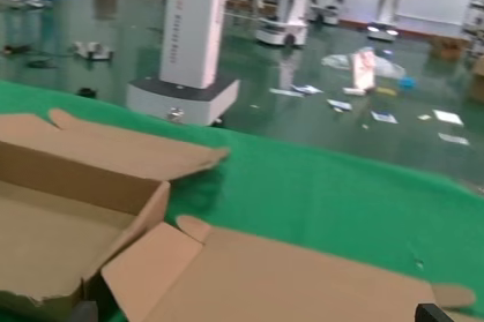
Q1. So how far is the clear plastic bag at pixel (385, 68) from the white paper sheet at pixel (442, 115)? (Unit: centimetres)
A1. about 127.6 centimeters

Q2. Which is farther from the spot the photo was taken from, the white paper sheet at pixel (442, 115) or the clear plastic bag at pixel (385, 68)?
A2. the clear plastic bag

